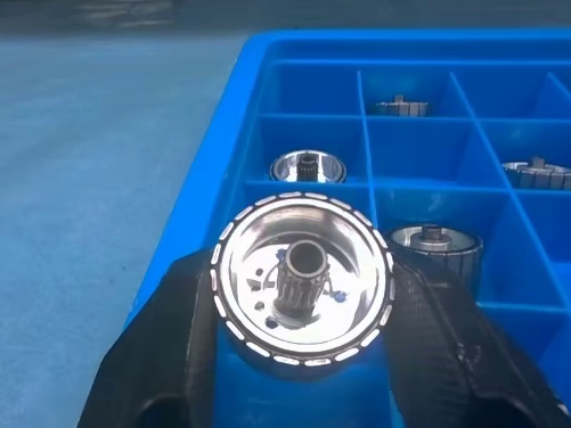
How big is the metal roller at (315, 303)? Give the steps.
Real size: about 3.8 cm
Edge pixels: (260, 200), (345, 360)
Apparent size = sqrt((345 - 260)^2 + (360 - 200)^2) = 181 px
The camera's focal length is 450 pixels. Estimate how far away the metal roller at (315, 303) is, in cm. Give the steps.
Depth = focal length * real size / apparent size = 450 * 3.8 / 181 = 9.4 cm
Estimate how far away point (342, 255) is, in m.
0.096
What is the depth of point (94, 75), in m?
0.397
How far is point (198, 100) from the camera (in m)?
0.343
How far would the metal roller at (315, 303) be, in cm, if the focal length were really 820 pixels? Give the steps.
Depth = focal length * real size / apparent size = 820 * 3.8 / 181 = 17.2 cm
